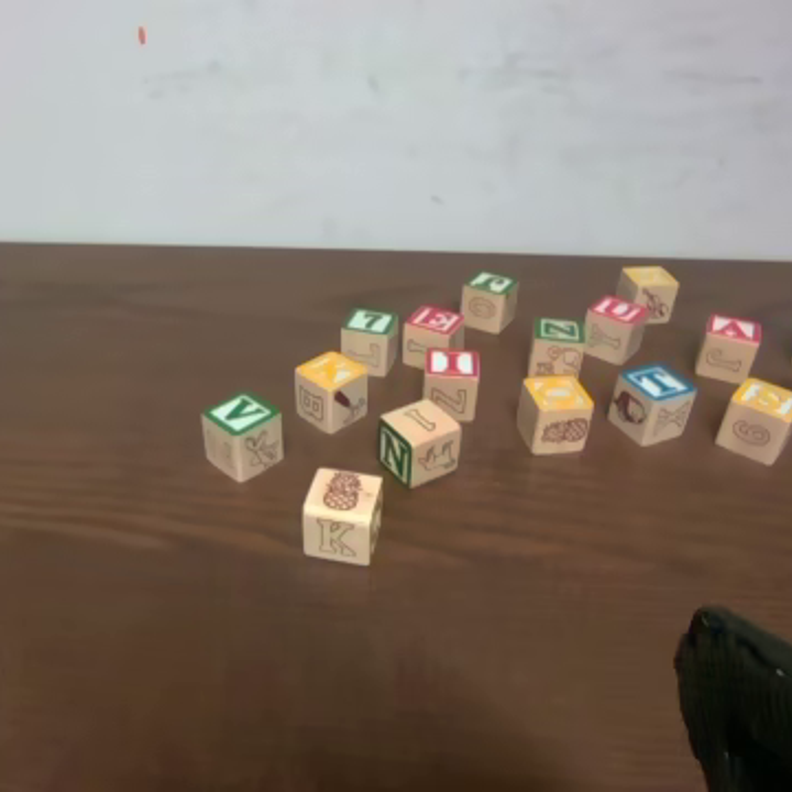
Is the block seen at [243, 427] more or less of a hazard to an arm working on the right side of the view than to one on the left? Return JSON.

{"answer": "less"}

From the camera's view, which side of the block seen at [243, 427] should I push, left or right, to slide it away from the cube seen at [419, 430]? Return JSON.

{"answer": "right"}

To close up the packing gap between the gripper and the cube seen at [419, 430], which direction should the cube seen at [419, 430] be pushed, as seen from the camera, left or right? Return JSON.

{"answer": "left"}

